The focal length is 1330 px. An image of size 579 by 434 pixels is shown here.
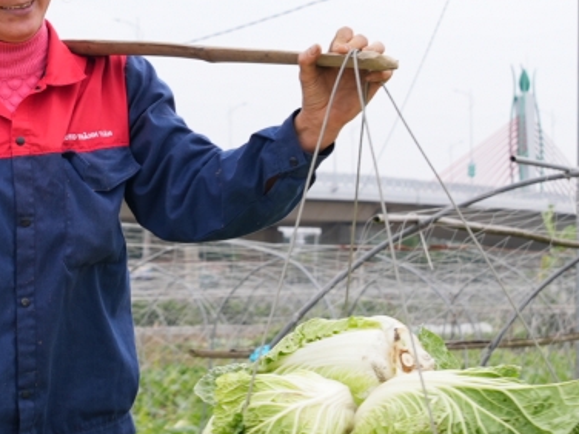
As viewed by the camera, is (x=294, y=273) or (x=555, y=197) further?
(x=294, y=273)

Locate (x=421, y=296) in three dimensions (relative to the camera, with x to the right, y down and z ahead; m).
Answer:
(1.42, 0.86, 14.81)

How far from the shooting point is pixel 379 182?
2363 millimetres

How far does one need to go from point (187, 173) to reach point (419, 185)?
20.4 metres

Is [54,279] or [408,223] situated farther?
[408,223]

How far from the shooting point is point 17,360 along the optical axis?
259cm

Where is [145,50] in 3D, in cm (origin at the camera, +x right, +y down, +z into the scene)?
(-29, -34, 270)

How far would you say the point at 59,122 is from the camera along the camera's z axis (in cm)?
272

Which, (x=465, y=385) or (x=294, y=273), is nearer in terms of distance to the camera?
(x=465, y=385)

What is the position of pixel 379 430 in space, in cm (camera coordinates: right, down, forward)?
(15, 37, 236)

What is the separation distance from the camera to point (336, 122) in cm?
259

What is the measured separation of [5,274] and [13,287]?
0.10 ft

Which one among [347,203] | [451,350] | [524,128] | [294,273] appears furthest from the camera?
[347,203]

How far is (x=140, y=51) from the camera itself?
2728 millimetres

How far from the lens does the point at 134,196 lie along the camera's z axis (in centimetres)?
287

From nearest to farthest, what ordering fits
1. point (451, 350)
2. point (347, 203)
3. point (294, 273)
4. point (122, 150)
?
1. point (122, 150)
2. point (451, 350)
3. point (294, 273)
4. point (347, 203)

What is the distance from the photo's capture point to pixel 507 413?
2.33 metres

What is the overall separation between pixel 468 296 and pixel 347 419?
44.1ft

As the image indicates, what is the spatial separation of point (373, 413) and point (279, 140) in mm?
583

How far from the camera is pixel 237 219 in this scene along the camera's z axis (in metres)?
2.72

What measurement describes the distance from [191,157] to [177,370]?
31.6 ft

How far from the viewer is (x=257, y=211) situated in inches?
106

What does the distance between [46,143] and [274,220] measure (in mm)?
492
